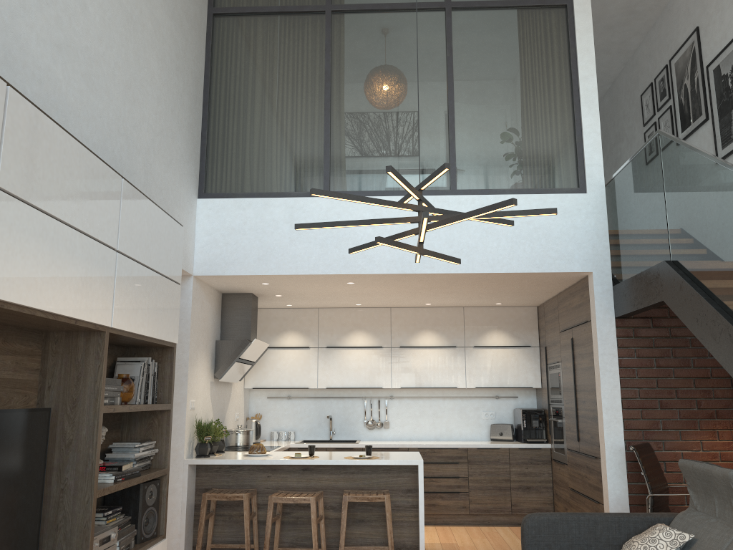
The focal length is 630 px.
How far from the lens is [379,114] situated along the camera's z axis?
19.1ft

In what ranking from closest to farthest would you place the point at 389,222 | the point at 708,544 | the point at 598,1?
the point at 389,222, the point at 708,544, the point at 598,1

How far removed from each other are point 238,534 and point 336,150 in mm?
3443

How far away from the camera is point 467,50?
19.4 feet

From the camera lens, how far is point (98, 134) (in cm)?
377

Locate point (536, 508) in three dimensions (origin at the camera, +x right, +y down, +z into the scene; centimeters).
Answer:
(182, 249, 679)

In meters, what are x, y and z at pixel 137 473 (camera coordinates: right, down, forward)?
(-1.27, 1.10, 3.52)

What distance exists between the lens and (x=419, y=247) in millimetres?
2845

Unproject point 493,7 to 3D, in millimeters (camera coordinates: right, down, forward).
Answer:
(1195, -2515, 5973)

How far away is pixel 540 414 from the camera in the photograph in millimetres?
7087

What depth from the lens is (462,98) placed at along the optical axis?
19.1 ft

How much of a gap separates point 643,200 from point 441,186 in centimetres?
168

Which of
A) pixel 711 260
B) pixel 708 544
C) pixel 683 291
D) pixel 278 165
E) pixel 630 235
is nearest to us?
pixel 708 544

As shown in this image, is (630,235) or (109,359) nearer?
(109,359)

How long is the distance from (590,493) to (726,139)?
3407 mm

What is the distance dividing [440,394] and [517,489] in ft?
4.57

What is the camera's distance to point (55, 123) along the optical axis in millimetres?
2631

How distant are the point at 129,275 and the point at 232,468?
8.72ft

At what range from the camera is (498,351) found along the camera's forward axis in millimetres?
7380

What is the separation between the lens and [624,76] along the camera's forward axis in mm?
8309

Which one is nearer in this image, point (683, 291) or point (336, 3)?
point (683, 291)

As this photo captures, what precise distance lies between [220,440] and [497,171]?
351 centimetres

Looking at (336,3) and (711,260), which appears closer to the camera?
(711,260)
